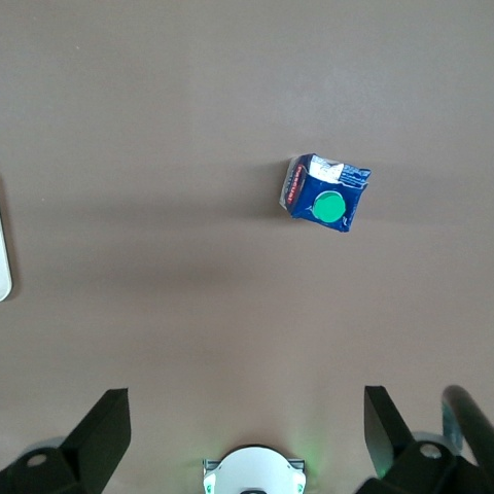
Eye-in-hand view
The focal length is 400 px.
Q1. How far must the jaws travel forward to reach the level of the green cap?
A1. 25.9 cm

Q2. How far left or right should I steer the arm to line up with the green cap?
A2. right by 7.1 cm

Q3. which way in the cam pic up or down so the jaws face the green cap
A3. up

